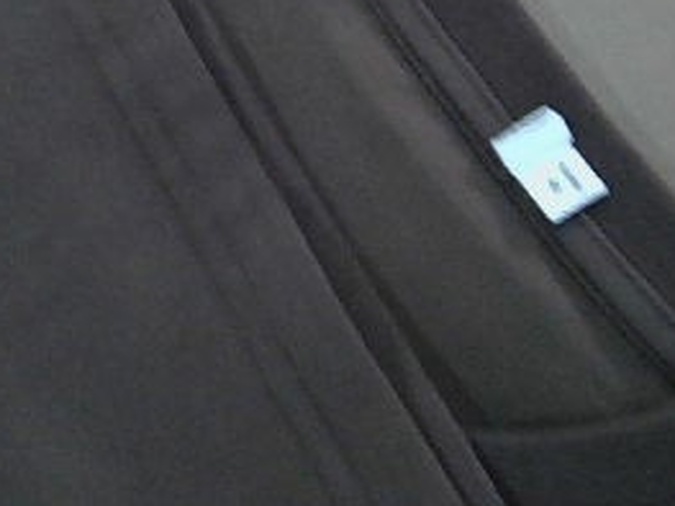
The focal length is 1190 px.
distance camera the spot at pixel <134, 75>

24.0 cm

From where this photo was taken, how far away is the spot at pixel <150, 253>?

23.5 cm

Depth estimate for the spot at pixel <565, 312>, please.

21.7 cm

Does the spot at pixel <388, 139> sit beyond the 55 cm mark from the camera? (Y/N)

N

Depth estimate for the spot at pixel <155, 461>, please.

23.1 cm

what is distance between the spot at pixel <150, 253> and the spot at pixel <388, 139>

5.2 cm

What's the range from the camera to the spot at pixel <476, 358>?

22.0 cm

